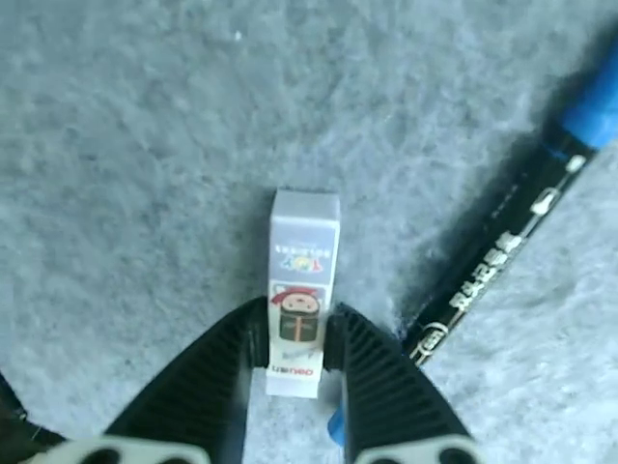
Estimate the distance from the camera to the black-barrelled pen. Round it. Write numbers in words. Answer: eleven centimetres
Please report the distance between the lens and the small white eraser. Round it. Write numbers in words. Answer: ten centimetres
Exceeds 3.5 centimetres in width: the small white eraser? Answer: no
